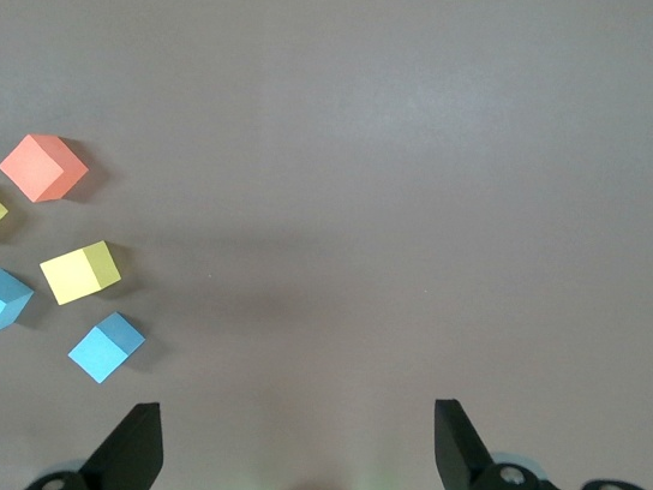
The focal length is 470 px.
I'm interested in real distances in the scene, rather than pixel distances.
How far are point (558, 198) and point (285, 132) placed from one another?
381 mm

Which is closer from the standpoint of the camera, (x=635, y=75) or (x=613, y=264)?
(x=635, y=75)

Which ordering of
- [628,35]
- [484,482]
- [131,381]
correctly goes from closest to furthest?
[484,482] < [628,35] < [131,381]

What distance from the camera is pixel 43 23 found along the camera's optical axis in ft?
1.990

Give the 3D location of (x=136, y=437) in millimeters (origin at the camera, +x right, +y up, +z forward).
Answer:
(-53, -54, 130)

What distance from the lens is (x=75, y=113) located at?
2.058ft

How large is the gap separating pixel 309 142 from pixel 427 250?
0.723 feet

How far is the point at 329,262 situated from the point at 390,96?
238 millimetres

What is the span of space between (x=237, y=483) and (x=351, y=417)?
21.2cm

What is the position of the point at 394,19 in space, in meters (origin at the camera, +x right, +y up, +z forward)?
(0.087, 0.289, 0.590)

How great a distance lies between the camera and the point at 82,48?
611 mm

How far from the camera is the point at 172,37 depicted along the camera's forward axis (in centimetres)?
60.4

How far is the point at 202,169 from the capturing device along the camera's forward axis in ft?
2.086

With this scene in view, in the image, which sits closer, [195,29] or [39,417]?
[195,29]

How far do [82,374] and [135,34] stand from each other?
495mm

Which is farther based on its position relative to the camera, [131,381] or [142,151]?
[131,381]

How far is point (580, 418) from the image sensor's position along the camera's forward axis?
2.245 ft

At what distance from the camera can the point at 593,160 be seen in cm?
61.3

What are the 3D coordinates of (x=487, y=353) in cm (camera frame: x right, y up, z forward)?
(23.4, -15.7, 67.1)

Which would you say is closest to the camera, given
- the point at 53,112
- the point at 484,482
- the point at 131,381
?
the point at 484,482

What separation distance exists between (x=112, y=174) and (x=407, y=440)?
577 mm

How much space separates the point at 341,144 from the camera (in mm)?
623

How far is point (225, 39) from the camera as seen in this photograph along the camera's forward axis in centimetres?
60.2
